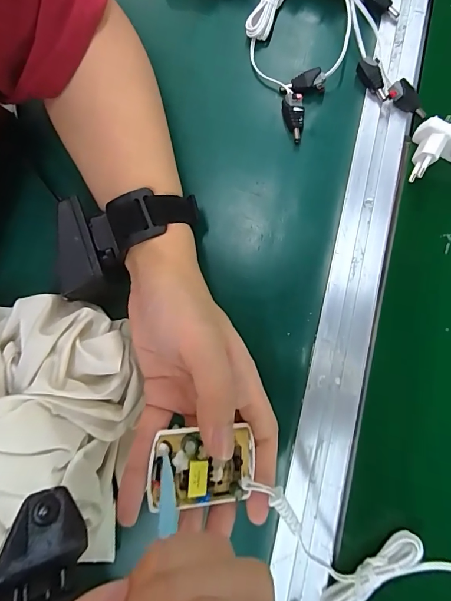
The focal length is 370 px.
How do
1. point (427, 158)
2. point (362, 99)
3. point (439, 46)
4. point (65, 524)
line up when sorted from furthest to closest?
point (439, 46) → point (362, 99) → point (427, 158) → point (65, 524)

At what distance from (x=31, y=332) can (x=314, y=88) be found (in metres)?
0.278

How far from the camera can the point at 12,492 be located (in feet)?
0.849

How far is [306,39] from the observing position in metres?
0.285

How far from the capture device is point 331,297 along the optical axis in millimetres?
288

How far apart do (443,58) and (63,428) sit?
2.487ft

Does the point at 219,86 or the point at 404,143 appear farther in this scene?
the point at 219,86

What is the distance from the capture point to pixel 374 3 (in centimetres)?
25.9

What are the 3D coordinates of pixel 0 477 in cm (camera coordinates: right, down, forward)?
(-12.1, 9.0, 26.0)

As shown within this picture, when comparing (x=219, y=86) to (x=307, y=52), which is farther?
(x=219, y=86)

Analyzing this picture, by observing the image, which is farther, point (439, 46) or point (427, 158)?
point (439, 46)

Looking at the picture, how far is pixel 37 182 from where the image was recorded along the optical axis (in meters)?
0.311

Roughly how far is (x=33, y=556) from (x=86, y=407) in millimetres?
84

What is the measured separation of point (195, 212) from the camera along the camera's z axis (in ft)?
0.876

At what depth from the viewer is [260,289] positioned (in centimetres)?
31.4

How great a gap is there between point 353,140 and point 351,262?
10.2cm

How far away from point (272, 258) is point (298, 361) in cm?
8.5

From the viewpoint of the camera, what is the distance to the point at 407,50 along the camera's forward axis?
27.2 cm

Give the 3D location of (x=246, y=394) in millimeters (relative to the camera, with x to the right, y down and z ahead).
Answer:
(16, 52, 244)

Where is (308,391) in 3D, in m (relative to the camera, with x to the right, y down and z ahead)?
(0.065, 0.062, 0.293)

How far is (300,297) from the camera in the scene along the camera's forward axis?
0.296 metres

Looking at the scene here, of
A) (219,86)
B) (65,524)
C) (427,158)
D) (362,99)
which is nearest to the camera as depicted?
(65,524)

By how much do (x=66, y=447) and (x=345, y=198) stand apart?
25.3 cm
